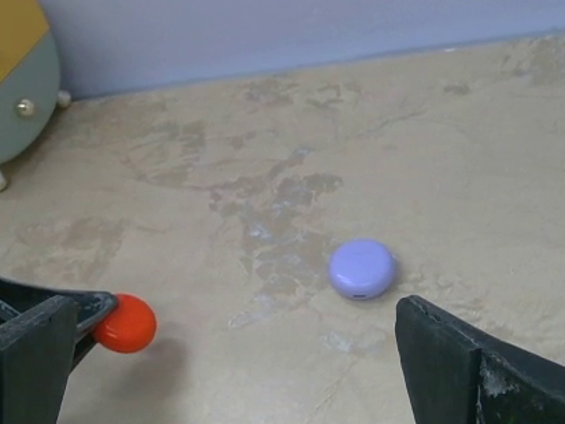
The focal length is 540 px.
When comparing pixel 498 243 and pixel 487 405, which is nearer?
pixel 487 405

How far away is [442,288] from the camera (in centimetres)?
39.5

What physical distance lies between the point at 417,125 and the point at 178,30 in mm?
314

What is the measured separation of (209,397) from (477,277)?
21.2 centimetres

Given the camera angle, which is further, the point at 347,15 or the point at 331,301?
the point at 347,15

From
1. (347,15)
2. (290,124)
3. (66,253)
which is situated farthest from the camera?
(347,15)

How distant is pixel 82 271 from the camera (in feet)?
1.63

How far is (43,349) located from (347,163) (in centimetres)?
41.0

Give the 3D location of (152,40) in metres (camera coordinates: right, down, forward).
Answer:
(-0.160, -0.211, 0.668)

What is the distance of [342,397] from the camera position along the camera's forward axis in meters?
0.36

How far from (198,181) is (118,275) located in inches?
4.90

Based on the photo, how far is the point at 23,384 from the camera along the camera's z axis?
10.8cm

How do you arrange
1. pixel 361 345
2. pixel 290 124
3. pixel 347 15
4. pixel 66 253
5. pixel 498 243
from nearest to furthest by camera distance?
pixel 361 345 → pixel 498 243 → pixel 66 253 → pixel 290 124 → pixel 347 15

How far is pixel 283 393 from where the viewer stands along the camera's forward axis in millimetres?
368

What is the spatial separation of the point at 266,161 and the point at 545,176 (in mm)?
243

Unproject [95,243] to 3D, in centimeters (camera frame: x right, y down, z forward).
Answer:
(-18.5, 3.1, 51.8)

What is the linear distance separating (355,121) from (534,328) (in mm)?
265

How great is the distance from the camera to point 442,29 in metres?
0.59

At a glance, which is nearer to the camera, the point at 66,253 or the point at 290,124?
the point at 66,253

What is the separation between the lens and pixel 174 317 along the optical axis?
1.425ft

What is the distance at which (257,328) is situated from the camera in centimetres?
40.9

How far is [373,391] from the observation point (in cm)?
35.5

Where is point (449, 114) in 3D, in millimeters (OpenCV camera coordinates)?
(153, -89, 517)
